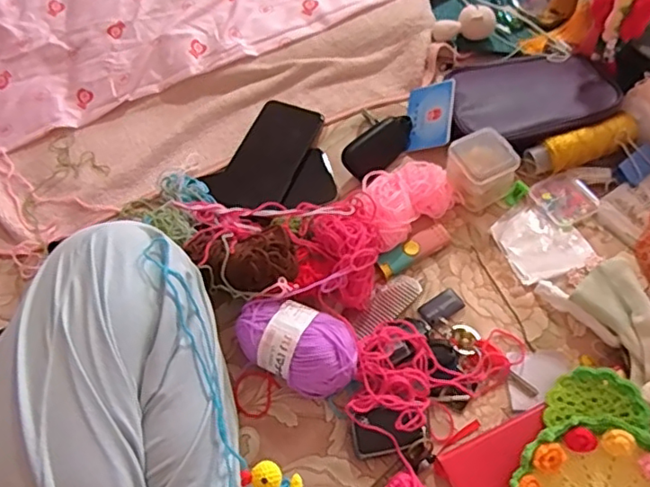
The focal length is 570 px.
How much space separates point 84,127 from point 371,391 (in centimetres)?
46.0

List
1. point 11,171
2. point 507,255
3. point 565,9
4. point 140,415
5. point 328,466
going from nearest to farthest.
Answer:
point 140,415 → point 328,466 → point 507,255 → point 11,171 → point 565,9

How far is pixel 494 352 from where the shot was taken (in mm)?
532

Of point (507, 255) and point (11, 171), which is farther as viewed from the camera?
point (11, 171)

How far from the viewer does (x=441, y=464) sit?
495 millimetres

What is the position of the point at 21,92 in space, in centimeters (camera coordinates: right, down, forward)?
(-38.0, -18.9, 70.4)

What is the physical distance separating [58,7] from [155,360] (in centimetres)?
56.9

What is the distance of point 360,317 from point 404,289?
5.2 cm

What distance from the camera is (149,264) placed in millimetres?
462

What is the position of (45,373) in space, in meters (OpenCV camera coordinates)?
(-0.202, 0.094, 0.407)

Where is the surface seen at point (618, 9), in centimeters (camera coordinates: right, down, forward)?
(27.4, -21.8, 54.0)

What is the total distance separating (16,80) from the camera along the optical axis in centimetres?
71.2

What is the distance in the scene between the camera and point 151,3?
0.733 m

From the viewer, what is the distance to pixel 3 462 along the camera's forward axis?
396mm

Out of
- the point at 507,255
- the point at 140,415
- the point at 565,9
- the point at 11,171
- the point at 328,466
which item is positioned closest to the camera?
the point at 140,415

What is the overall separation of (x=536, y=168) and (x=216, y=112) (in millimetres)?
369

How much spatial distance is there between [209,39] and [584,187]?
46.9cm

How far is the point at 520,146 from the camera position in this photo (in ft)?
2.018

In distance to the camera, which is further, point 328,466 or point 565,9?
point 565,9

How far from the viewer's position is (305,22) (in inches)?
28.43

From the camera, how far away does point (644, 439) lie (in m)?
0.461

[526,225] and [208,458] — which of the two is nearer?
[208,458]

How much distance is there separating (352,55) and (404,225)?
258 mm
